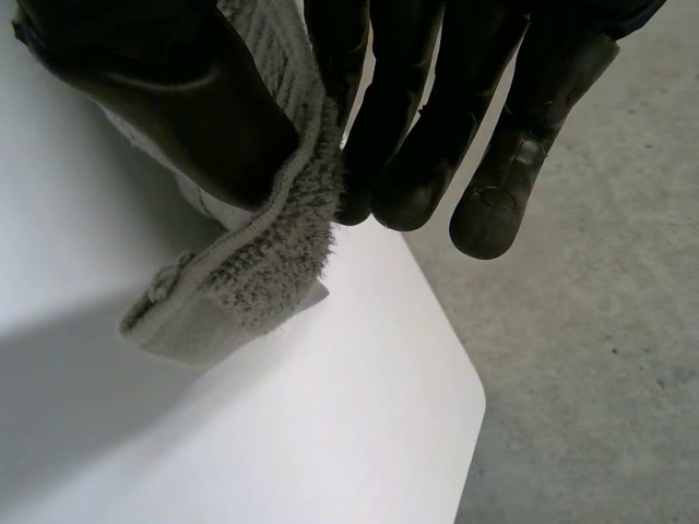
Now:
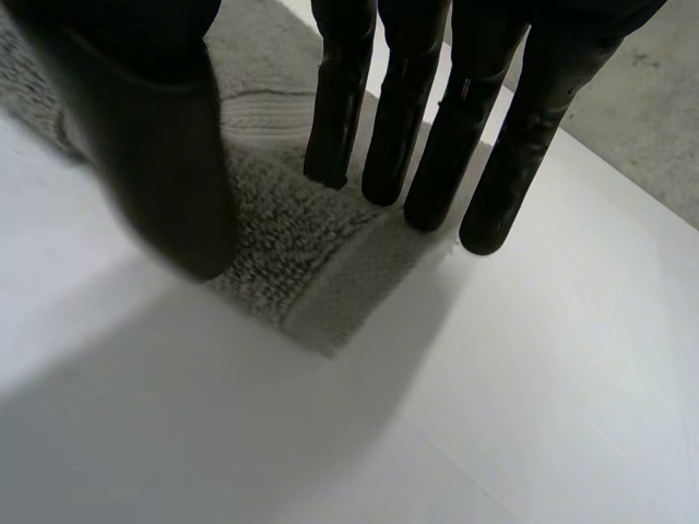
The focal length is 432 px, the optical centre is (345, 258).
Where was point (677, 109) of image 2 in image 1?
[489, 289]
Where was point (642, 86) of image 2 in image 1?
[475, 264]
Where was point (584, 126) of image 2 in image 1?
[434, 272]
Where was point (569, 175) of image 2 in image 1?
[402, 310]
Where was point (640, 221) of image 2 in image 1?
[437, 357]
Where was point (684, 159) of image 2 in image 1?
[483, 323]
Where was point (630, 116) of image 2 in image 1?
[463, 279]
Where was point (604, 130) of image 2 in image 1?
[445, 281]
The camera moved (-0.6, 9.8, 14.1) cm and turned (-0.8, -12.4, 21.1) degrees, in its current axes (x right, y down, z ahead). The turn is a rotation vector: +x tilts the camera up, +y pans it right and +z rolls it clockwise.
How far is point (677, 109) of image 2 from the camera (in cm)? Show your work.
Same point in image 1: (489, 289)
Lens distortion: small
Corrected for the turn = (489, 289) rotated by (0.8, 12.4, -21.1) degrees = (601, 208)
Shift in y = 208 − 109 = 99 px
Pixels from centre = 208 − 258 = -50 px
Depth = (focal length × move down − pixels from centre × move ahead) / shift = (432 × 9.8 − (-50) × 14.1) / 99 = (4233.6 − (-705)) / 99 = 4938.6 / 99 = 49.9 cm
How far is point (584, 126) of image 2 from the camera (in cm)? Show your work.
Same point in image 1: (434, 272)
Lens distortion: small
Corrected for the turn = (434, 272) rotated by (0.8, 12.4, -21.1) degrees = (533, 214)
Shift in y = 214 − 126 = 88 px
Pixels from centre = 214 − 258 = -44 px
Depth = (focal length × move down − pixels from centre × move ahead) / shift = (432 × 9.8 − (-44) × 14.1) / 88 = (4233.6 − (-620.4)) / 88 = 4854 / 88 = 55.2 cm
